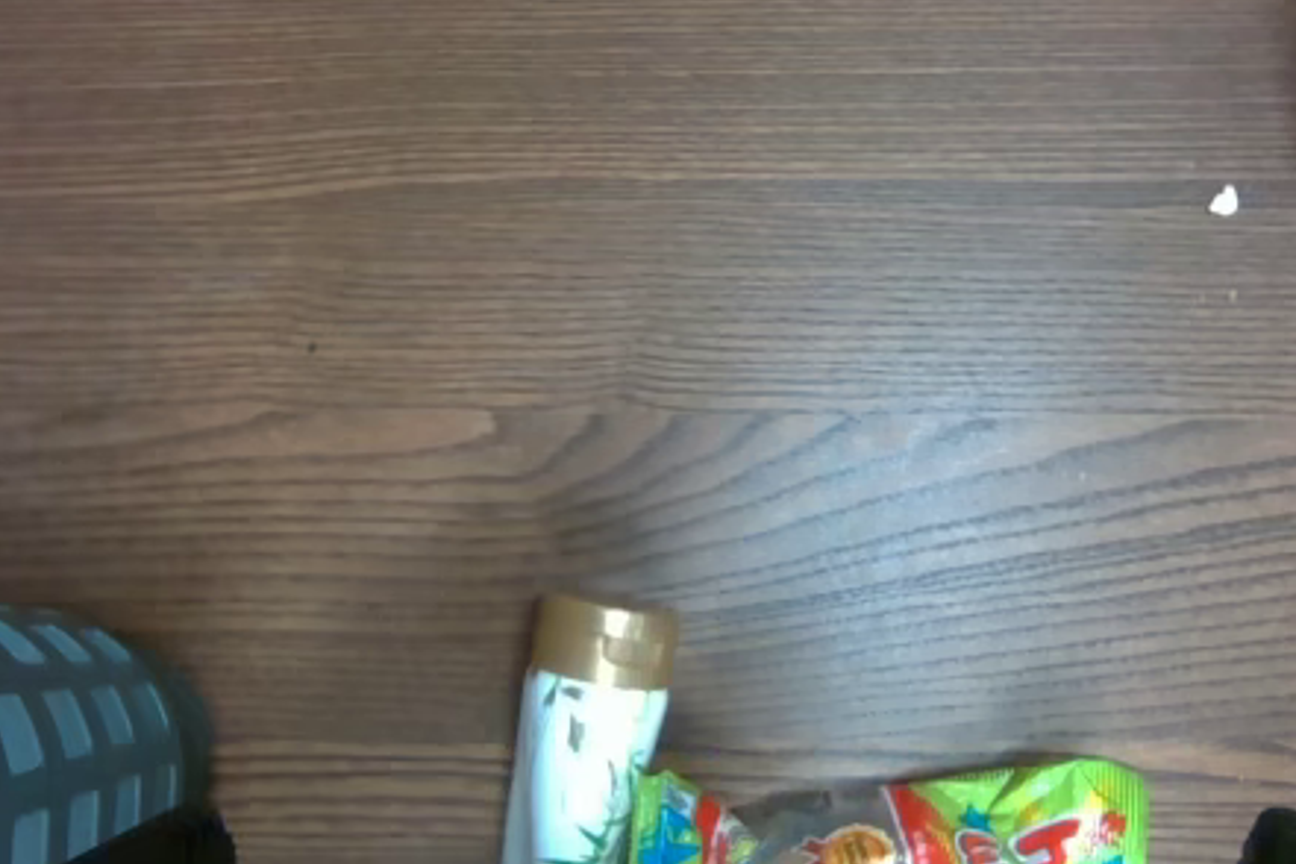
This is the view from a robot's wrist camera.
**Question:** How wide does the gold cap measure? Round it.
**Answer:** Close to 3 cm.

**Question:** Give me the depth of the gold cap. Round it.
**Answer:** 30 cm.

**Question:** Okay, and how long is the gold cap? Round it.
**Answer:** That's around 4 cm.

